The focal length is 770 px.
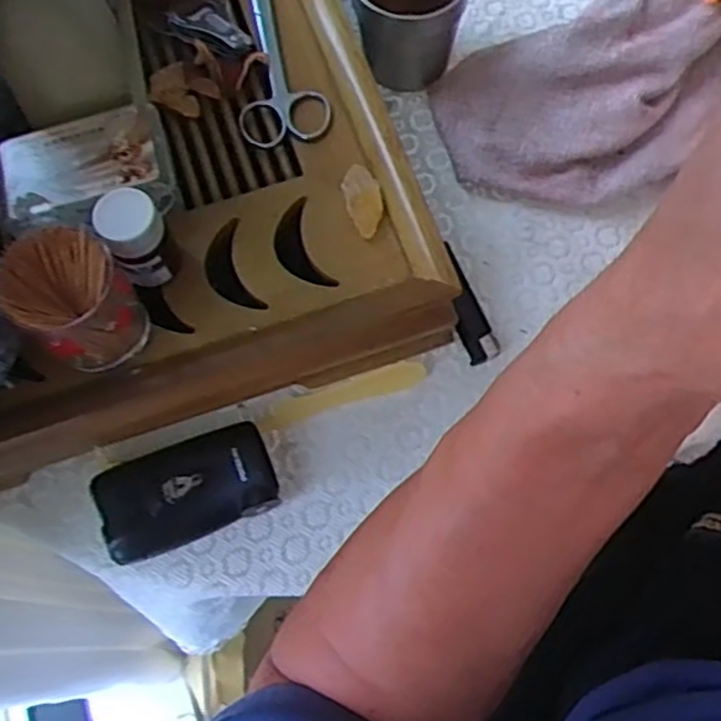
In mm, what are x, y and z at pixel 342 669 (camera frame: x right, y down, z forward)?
(-7, 119, 297)

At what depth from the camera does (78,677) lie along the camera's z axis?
531mm

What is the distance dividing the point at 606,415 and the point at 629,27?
1.078 feet

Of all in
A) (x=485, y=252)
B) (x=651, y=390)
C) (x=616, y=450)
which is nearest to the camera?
(x=651, y=390)

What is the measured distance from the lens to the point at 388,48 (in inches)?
18.58

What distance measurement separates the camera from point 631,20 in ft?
1.444

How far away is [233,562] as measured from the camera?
1.323 feet

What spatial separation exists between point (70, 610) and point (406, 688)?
0.342 m

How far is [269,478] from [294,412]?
42 mm

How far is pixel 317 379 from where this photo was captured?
0.414 m

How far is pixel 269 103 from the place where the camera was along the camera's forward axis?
1.367ft

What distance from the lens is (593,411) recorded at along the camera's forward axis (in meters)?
0.202

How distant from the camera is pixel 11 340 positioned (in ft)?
1.104

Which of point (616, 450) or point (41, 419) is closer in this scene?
point (616, 450)

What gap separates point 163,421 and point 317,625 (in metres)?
0.145

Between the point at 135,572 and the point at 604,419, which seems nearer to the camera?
the point at 604,419

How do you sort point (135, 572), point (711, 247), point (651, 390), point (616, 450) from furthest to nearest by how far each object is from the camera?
point (135, 572)
point (616, 450)
point (651, 390)
point (711, 247)

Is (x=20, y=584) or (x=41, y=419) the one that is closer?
(x=41, y=419)

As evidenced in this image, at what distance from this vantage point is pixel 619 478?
0.231 meters

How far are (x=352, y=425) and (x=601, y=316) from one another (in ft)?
0.791

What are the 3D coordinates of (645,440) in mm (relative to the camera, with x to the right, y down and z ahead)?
(79, 22, 214)

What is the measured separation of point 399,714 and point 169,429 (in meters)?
0.193

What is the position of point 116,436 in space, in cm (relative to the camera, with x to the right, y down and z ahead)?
(-12.7, 3.9, 39.8)
